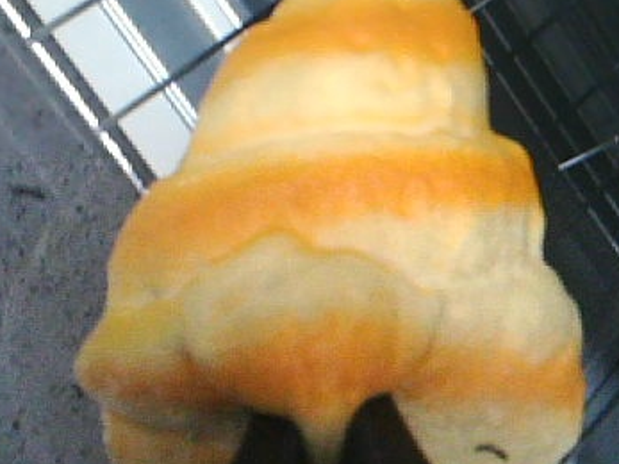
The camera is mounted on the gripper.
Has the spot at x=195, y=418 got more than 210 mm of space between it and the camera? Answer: No.
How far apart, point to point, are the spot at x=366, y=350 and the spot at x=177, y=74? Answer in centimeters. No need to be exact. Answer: 15
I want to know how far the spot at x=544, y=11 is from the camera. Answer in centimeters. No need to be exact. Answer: 33
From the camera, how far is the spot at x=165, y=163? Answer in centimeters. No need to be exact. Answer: 23
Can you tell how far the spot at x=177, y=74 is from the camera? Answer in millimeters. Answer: 238
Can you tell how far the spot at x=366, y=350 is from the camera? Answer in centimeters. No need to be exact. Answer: 11
